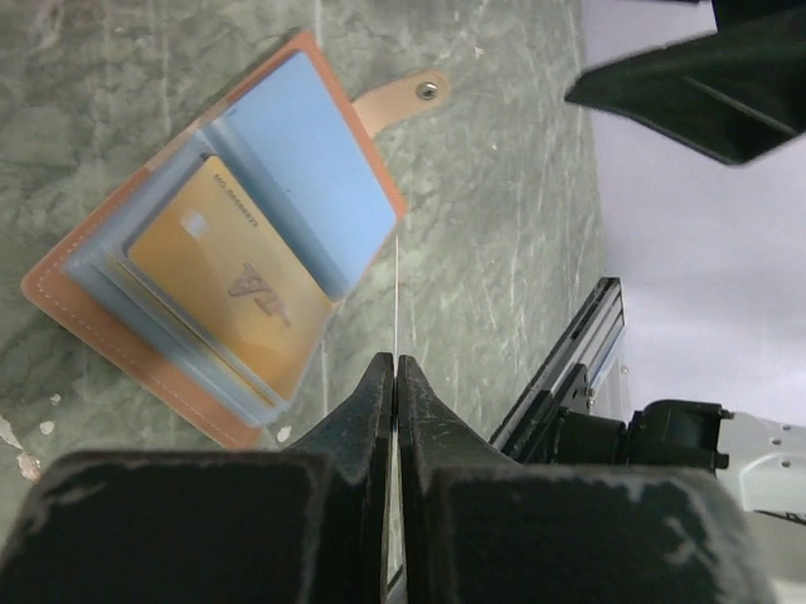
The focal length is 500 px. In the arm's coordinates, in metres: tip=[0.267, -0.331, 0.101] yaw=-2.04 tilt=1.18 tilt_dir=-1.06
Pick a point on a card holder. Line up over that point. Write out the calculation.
Card holder: pixel (205, 277)
Spot straight below the gripper: (260, 353)
Offset right in the image ≈ -0.025 m
Offset up in the image ≈ 0.029 m
Image right, in the arm's axes = (cos(yaw), sin(yaw)) = (cos(-2.04), sin(-2.04)) = (-0.452, -0.892)
Image up, in the arm's axes = (-sin(yaw), cos(yaw)) = (0.892, -0.452)
Move = offset right · image right + offset up · image up = -0.025 · (-0.452, -0.892) + 0.029 · (0.892, -0.452) = (0.037, 0.009) m
New position = tip + move = (0.267, -0.331) + (0.037, 0.009) = (0.304, -0.322) m
Length of the move = √(0.037² + 0.009²) = 0.038 m
Lined up already (within 0.02 m)? 0.038 ≥ 0.02, so no
